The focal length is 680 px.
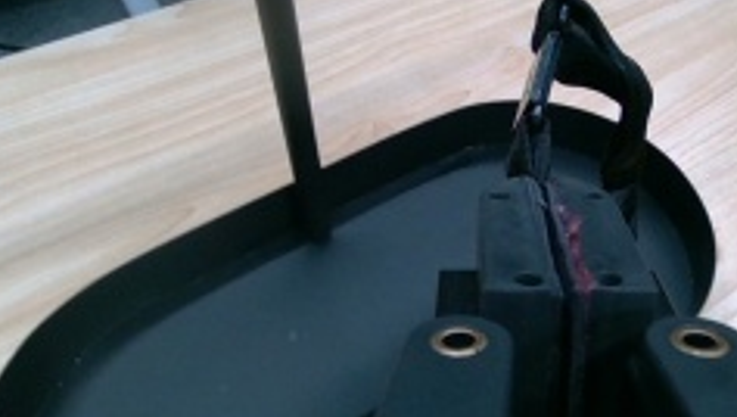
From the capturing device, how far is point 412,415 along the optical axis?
61 millimetres

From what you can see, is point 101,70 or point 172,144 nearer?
point 172,144

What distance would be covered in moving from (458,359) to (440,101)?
12.83 inches

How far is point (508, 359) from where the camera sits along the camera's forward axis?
0.222 ft

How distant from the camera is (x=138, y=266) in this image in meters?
0.286

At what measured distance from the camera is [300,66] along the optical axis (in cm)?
24.2

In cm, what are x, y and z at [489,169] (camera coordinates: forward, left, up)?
(34.2, -6.3, 2.0)

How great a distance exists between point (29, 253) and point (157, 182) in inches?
2.49

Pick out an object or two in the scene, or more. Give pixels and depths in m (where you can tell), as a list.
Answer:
- black strap [589, 79]
- black tray [48, 402]: 0.279 m

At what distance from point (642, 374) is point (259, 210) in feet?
0.802

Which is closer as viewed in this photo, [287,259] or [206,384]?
[206,384]

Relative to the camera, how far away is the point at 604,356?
7.8cm

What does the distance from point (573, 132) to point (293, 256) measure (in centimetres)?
15.1

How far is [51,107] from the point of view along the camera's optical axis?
399mm

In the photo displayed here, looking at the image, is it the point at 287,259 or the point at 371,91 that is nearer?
the point at 287,259

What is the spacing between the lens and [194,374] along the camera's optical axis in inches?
11.11

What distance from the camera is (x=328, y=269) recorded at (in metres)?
0.310

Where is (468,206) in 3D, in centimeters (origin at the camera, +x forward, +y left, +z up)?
(32.7, -4.9, 0.1)
